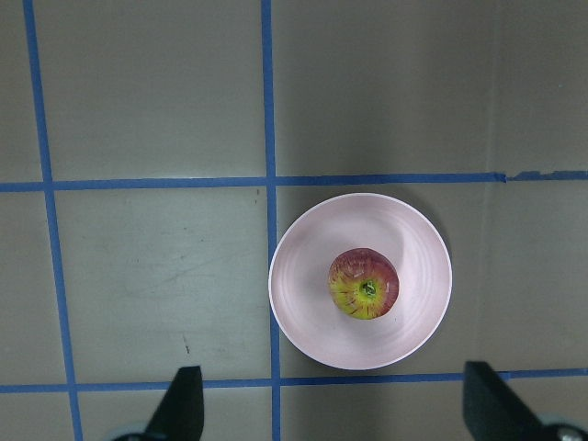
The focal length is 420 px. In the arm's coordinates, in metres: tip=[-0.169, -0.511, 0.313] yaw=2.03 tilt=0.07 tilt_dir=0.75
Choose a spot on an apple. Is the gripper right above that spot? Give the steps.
Apple: pixel (364, 285)
Where the gripper would land: (302, 227)
Offset right in the picture ~ 0.057 m
Offset up in the picture ~ -0.048 m
Picture right, in the arm's axes = (cos(yaw), sin(yaw)) = (cos(2.03), sin(2.03)) = (-0.443, 0.896)
Picture up, in the arm's axes = (-sin(yaw), cos(yaw)) = (-0.896, -0.443)
Move = offset right * picture right + offset up * picture up = 0.057 * (-0.443, 0.896) + (-0.048) * (-0.896, -0.443) = (0.018, 0.072) m
Target = tip + move = (-0.169, -0.511) + (0.018, 0.072) = (-0.151, -0.439) m
Length of the move = sqrt(0.018**2 + 0.072**2) = 0.074 m
Lined up (within 0.02 m)? 0.074 >= 0.02, so no
